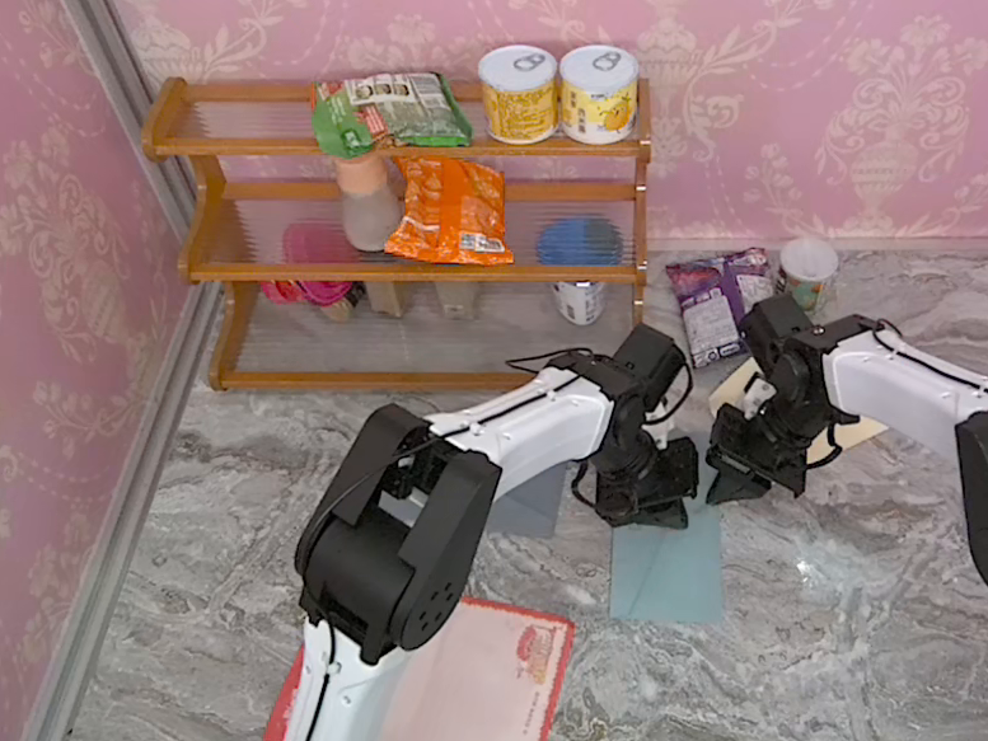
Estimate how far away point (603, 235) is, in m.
1.080
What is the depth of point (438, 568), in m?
0.559
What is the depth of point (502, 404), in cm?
66.8
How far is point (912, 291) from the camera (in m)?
1.184
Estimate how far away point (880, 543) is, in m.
0.961
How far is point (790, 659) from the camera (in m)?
0.888
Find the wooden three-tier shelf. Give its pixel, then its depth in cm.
(384, 184), 96.1 cm
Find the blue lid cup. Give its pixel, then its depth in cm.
(579, 238), 108.5 cm
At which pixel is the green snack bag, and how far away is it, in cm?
(355, 118), 88.3 cm
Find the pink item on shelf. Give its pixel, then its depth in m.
(303, 244), 1.050 m
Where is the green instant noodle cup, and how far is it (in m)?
(808, 265), 1.116 m
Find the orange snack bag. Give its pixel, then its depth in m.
(454, 211), 1.002 m
